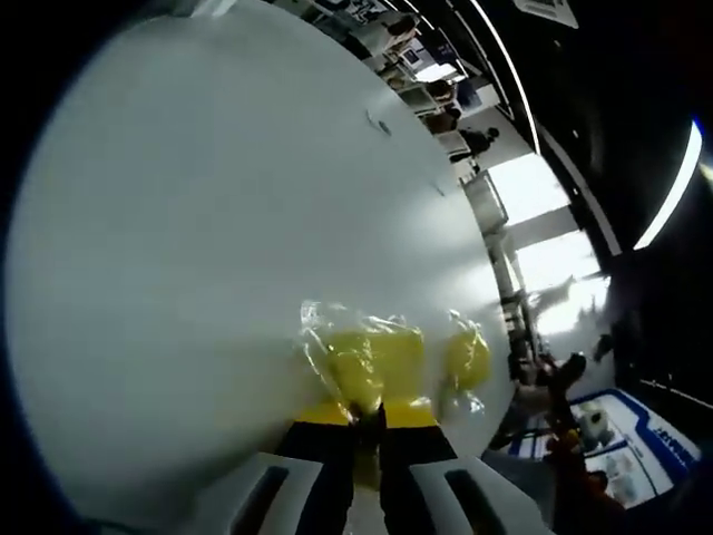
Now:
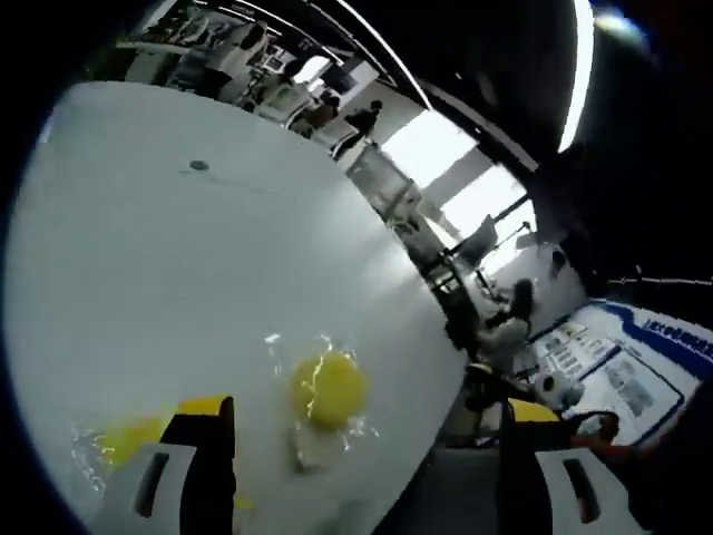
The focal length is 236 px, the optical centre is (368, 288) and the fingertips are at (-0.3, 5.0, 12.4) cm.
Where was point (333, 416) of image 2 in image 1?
[476, 380]
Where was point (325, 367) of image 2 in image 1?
[478, 341]
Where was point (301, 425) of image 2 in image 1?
[458, 378]
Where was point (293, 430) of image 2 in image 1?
[447, 382]
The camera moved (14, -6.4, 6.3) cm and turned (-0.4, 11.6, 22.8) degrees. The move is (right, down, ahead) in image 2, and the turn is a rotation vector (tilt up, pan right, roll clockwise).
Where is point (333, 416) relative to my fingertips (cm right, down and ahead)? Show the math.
In image 1: (476, 380)
Lens distortion: too large to triangulate
Estimated depth ≈ 20.6 cm
Right of the camera ≈ -3.4 cm
Down from the camera ≈ 12.5 cm
From the fingertips = (right, down, depth) - fingertips = (-3.4, 12.5, 20.6) - (-0.3, 5.0, 12.4) = (-3.1, 7.5, 8.2) cm
Would closing now pinch that exact spot? no
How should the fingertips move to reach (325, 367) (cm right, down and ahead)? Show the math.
In image 1: (478, 341)
Lens distortion: too large to triangulate
Estimated depth ≈ 23.0 cm
Right of the camera ≈ -4.4 cm
Down from the camera ≈ 8.0 cm
From the fingertips = (right, down, depth) - fingertips = (-4.4, 8.0, 23.0) - (-0.3, 5.0, 12.4) = (-4.1, 3.0, 10.6) cm
Would closing now pinch that exact spot? no
